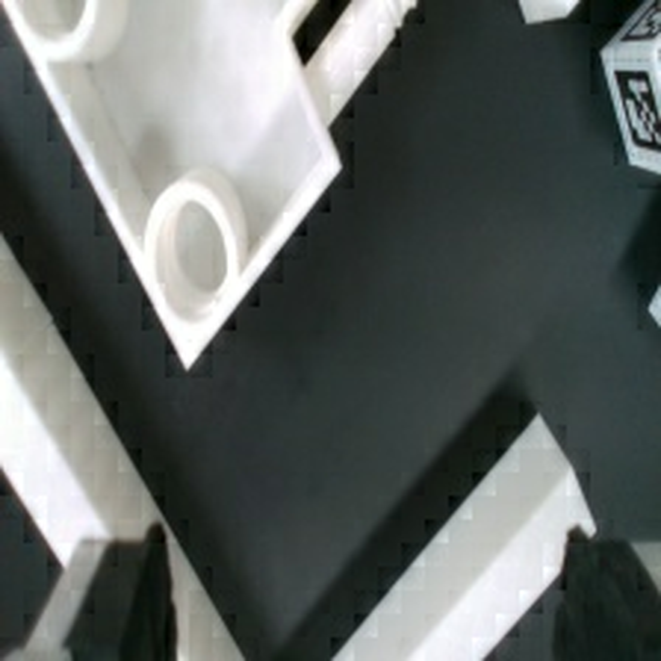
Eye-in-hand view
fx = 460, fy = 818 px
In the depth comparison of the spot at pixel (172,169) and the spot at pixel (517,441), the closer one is the spot at pixel (172,169).
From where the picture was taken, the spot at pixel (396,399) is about 21 cm away.
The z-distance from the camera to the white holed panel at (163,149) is 18 cm.
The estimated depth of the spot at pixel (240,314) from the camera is 20 cm.
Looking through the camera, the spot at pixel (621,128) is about 19 cm away.
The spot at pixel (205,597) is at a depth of 22 cm.
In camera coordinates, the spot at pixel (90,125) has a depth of 16 cm.
